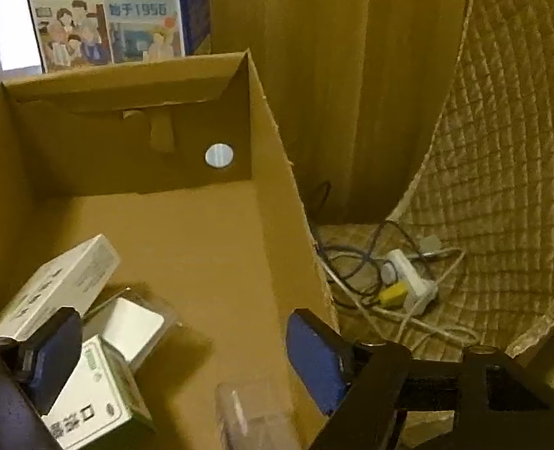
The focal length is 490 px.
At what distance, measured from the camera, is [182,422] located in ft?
0.946

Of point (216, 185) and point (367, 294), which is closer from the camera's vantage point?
point (216, 185)

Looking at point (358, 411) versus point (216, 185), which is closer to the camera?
point (358, 411)

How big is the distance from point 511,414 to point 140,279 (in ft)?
1.101

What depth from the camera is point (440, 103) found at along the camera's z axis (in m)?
0.903

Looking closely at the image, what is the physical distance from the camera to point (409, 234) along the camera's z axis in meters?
0.875

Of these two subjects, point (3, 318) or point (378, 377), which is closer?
point (378, 377)

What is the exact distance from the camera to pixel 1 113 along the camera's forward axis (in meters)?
0.356

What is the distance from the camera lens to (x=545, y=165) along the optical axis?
577 millimetres

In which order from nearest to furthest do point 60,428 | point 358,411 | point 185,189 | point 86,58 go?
1. point 358,411
2. point 60,428
3. point 185,189
4. point 86,58

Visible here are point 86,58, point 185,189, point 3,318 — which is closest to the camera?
point 3,318

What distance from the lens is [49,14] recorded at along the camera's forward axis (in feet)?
1.812

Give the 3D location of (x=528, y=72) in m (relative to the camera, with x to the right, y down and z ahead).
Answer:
(0.342, -0.192, 0.592)

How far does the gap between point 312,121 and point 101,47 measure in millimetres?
402

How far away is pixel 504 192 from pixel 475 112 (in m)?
0.134

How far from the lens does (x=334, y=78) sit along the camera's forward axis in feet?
2.681

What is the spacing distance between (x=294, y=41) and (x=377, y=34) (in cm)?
14.3

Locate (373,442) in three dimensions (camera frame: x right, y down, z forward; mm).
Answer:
(15, 31, 67)

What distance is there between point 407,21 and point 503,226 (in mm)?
365

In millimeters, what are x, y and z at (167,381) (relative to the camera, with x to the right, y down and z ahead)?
(-68, 101, 310)

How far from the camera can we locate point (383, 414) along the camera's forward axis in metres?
0.075

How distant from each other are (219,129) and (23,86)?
16.8cm

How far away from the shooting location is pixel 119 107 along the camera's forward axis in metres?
0.386
